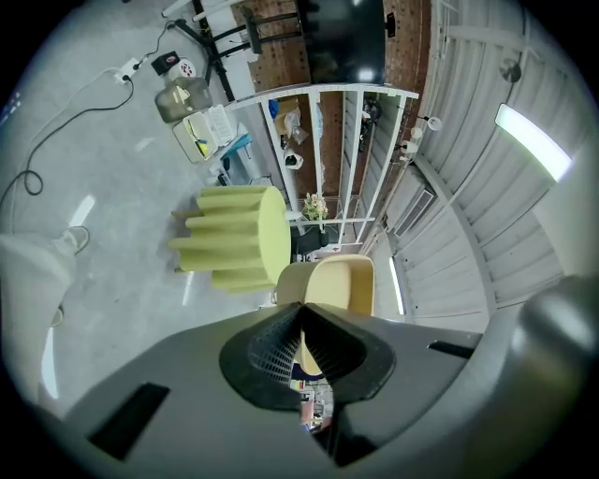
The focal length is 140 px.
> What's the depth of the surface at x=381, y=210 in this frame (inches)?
approx. 129.6 inches
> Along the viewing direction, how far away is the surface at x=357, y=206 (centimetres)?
approx. 324.4 centimetres
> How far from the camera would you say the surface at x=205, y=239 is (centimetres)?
approx. 64.8 centimetres
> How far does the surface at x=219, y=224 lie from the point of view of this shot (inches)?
approx. 25.4 inches
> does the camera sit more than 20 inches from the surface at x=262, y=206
yes
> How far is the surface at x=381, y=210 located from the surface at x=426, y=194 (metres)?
approx. 1.523 metres
